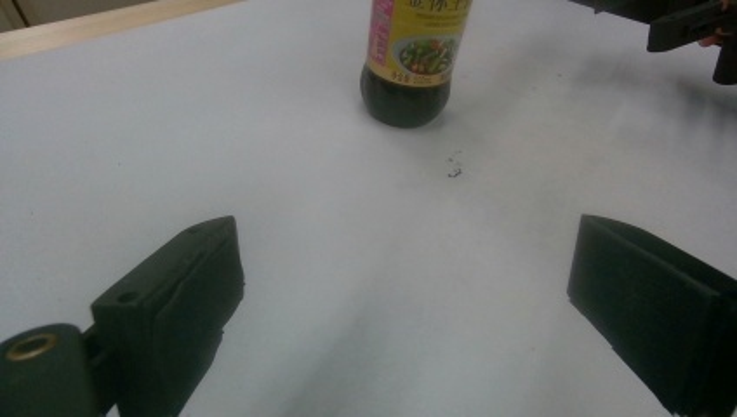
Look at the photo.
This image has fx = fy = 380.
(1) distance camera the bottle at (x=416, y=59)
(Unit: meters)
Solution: about 0.232m
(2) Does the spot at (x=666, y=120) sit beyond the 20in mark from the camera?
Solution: no
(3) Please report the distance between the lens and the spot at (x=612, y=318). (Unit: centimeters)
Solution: about 8.0cm
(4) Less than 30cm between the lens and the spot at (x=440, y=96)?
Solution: yes
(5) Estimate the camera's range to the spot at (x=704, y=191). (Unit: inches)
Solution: about 10.5in
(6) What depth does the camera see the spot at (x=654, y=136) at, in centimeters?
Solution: about 30.8cm
